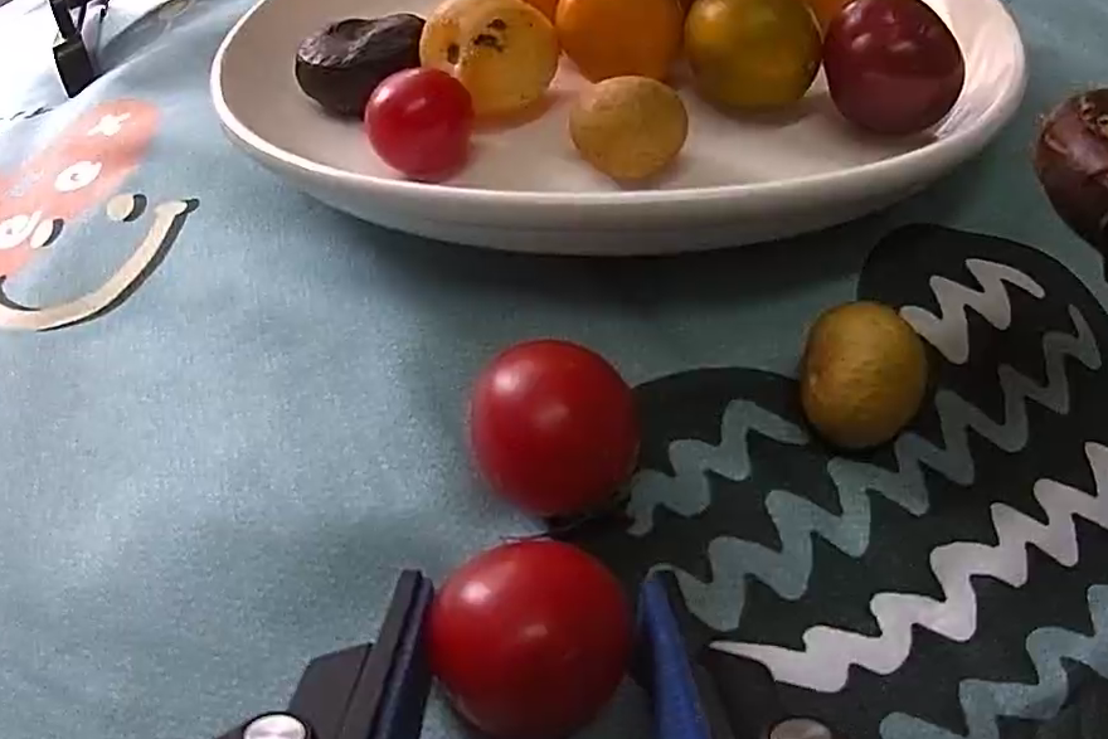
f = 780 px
Across, is the red tomato located at [530, 627] bigger than 49 mm?
[1] No
[2] Yes
1

Range to the red tomato located at [530, 627]?
[1] 102 mm
[2] 159 mm
1

Which is further off, the white plate located at [739, 155] or the light blue cloth located at [90, 548]?
[1] the light blue cloth
[2] the white plate
2

